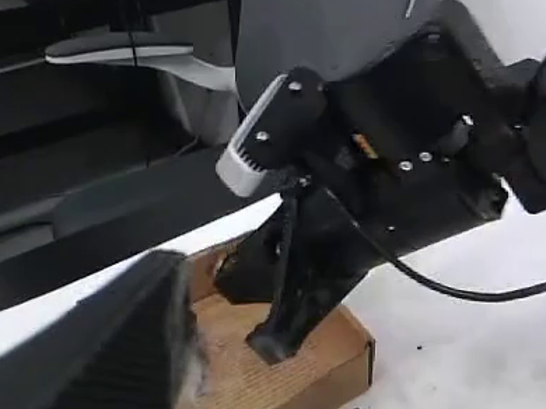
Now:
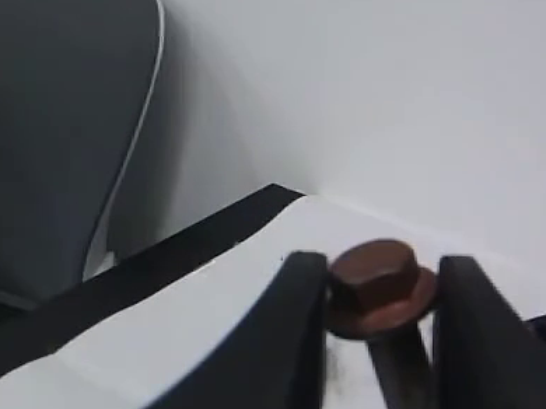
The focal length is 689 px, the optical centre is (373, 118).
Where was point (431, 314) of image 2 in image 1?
moved
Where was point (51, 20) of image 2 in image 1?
out of view
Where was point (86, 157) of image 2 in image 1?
[368, 27]
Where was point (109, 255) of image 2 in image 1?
hidden
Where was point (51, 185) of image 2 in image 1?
[340, 52]
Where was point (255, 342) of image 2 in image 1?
on the gripper
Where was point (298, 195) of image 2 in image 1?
out of view
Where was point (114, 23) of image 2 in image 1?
out of view
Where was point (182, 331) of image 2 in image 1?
hidden
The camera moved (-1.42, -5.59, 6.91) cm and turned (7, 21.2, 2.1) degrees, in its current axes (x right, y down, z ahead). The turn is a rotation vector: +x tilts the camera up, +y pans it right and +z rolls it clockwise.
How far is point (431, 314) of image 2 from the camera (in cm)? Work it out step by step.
In image 1: it moved, so can't triangulate
Estimated depth ≈ 12.0 cm
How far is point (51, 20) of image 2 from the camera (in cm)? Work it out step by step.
In image 1: out of view, so can't triangulate
Estimated depth ≈ 92.4 cm
